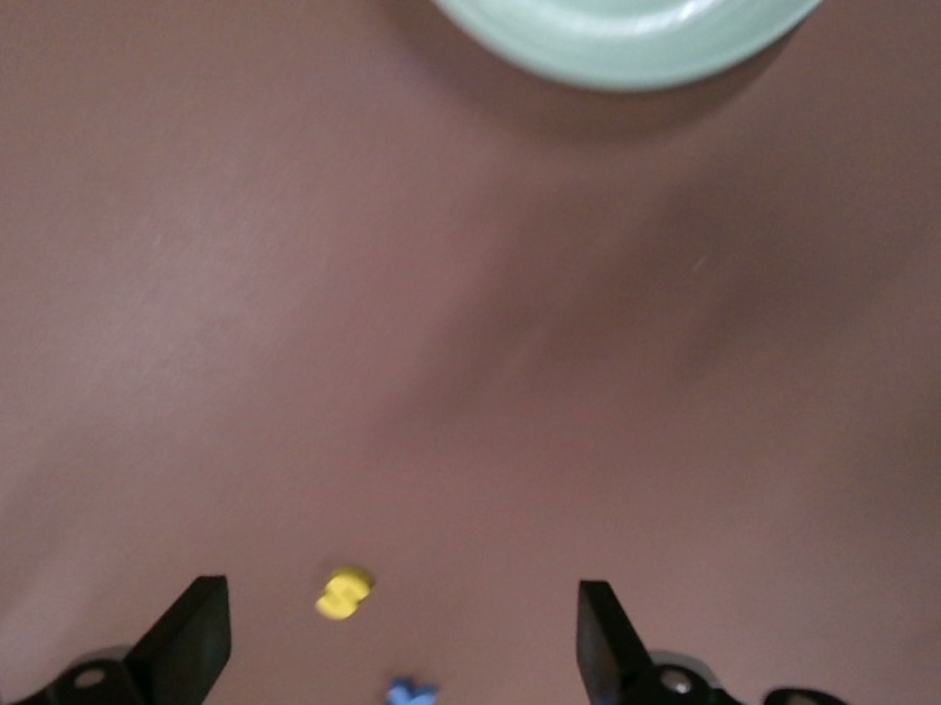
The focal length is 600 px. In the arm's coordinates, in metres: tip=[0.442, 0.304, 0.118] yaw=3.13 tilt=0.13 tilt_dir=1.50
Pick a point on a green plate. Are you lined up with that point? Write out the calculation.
Green plate: at (611, 45)
Spot straight below the gripper: (424, 434)
Gap right in the picture ≈ 0.078 m
Gap up in the picture ≈ 0.167 m
Picture right, in the arm's axes = (cos(yaw), sin(yaw)) = (cos(3.13), sin(3.13)) = (-1.000, 0.012)
Picture up, in the arm's axes = (-sin(yaw), cos(yaw)) = (-0.012, -1.000)
Move = gap right × picture right + gap up × picture up = 0.078 × (-1.000, 0.012) + 0.167 × (-0.012, -1.000) = (-0.080, -0.166) m
New position = tip + move = (0.442, 0.304) + (-0.080, -0.166) = (0.362, 0.138) m
Length of the move = √((-0.080)² + (-0.166)²) = 0.184 m
Lined up (within 0.02 m)? 0.184 ≥ 0.02, so no
